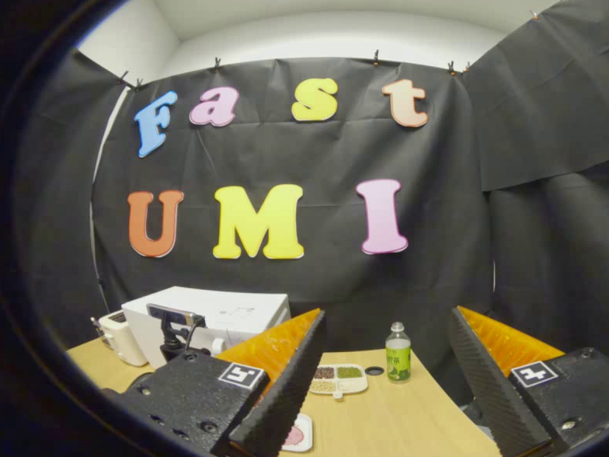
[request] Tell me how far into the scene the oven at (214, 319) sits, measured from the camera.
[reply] 54.7 centimetres.
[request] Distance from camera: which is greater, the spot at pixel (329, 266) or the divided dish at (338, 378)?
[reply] The spot at pixel (329, 266).
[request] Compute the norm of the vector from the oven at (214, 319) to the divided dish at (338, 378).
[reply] 37.3 centimetres.
